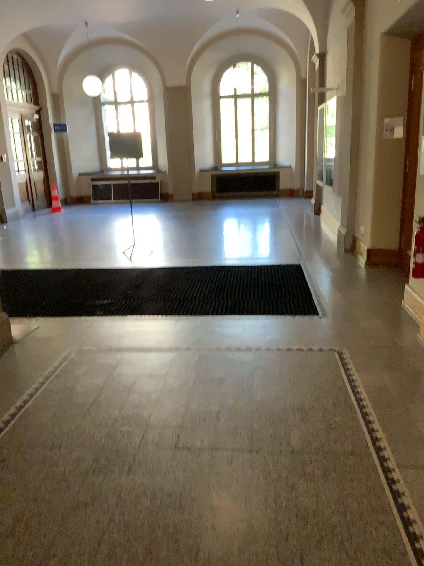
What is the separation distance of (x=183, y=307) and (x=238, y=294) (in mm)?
627

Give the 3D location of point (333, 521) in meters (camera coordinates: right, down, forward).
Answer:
(0.50, 1.01, 1.95)

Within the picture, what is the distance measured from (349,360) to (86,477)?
76.8 inches

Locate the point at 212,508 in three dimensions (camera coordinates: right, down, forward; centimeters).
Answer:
(0, 100, 204)

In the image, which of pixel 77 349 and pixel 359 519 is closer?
pixel 359 519

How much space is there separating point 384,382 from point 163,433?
145 centimetres

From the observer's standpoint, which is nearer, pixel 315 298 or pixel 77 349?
pixel 77 349

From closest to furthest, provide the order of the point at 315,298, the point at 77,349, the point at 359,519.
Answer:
the point at 359,519 → the point at 77,349 → the point at 315,298

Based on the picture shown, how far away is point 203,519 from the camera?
1984mm

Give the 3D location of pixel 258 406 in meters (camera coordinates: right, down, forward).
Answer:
(0.28, 0.77, 2.81)

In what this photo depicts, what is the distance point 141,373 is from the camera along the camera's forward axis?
328 centimetres

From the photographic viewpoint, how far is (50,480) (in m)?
2.26

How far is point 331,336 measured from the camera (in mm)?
3787

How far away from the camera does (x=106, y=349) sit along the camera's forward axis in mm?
3695

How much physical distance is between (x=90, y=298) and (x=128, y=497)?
304 cm

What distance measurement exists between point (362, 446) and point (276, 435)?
440 mm

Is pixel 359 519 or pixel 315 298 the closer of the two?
pixel 359 519

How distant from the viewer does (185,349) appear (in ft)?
12.0

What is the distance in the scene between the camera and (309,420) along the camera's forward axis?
2.65 metres

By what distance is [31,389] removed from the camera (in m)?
3.11

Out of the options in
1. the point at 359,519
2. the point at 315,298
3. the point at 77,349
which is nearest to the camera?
the point at 359,519

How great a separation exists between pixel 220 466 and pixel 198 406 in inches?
22.1

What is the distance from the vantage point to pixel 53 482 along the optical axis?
2246mm
